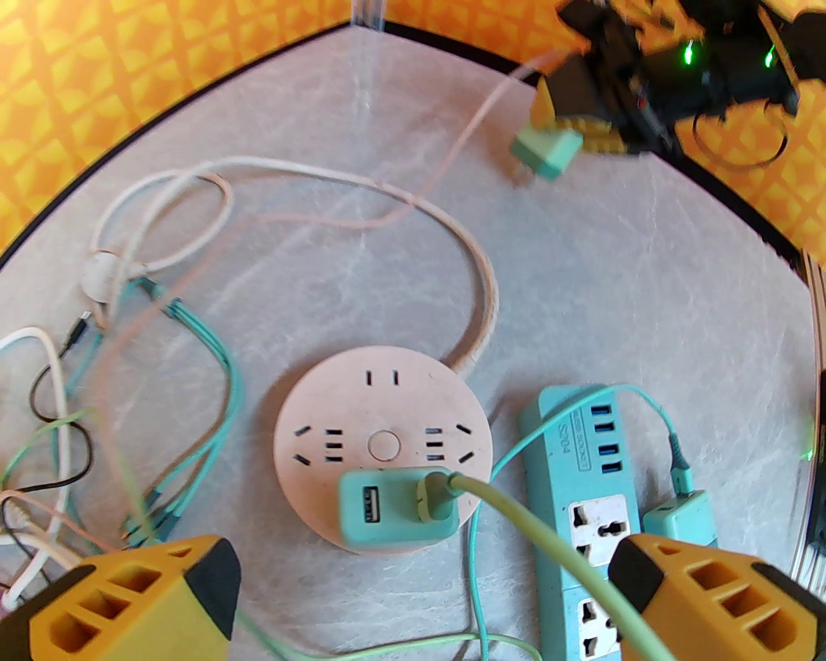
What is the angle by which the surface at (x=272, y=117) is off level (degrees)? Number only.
0
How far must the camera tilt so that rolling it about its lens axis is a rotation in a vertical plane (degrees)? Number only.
60
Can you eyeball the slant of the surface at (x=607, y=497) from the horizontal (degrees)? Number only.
2
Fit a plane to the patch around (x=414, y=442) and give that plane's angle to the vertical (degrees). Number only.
85
